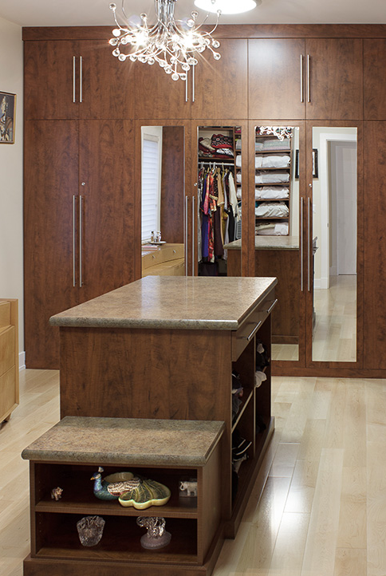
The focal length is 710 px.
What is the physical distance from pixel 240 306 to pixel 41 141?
308cm

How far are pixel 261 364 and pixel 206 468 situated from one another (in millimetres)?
1470

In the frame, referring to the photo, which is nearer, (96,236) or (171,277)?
(171,277)

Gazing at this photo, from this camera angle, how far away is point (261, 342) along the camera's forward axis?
3.98 meters

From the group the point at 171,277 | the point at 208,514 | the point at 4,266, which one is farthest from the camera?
the point at 4,266

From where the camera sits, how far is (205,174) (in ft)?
17.2

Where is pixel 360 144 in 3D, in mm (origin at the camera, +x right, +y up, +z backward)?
(1230, 1055, -5195)

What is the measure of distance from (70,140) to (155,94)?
73 centimetres

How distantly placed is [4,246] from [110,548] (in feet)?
10.5

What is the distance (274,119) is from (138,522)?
3.54 m

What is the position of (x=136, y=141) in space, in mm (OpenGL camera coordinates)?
(-421, 1096, -5315)

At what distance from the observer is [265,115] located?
521cm

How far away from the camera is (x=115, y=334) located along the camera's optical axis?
2662mm

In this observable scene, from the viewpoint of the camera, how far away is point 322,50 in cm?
514

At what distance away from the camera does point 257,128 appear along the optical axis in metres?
5.22

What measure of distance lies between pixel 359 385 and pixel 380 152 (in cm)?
171

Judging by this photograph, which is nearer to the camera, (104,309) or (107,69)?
(104,309)

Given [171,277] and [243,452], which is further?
[171,277]

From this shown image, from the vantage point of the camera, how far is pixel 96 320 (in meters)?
2.62

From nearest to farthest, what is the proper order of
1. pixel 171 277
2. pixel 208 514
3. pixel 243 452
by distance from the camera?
pixel 208 514
pixel 243 452
pixel 171 277

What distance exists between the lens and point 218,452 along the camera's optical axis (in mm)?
2606

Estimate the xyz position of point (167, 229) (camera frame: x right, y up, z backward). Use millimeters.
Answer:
(-187, 436, -5272)

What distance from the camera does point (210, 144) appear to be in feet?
17.2
